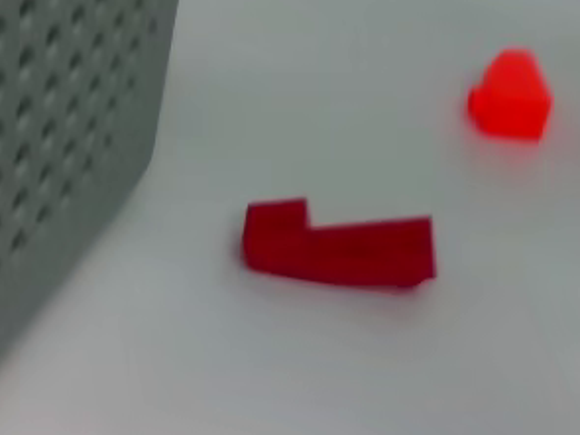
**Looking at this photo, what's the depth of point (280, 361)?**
Close to 28.0 cm.

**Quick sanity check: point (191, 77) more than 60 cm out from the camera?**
No.

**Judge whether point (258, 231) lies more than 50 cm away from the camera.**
No.

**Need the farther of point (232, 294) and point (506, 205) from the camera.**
Looks like point (506, 205).

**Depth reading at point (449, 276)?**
Roughly 31.7 cm.

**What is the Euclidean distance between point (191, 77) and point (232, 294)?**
Around 10.4 cm.

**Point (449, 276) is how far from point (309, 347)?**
It comes to 5.1 cm.

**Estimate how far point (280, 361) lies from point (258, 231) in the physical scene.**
3.7 cm or so.

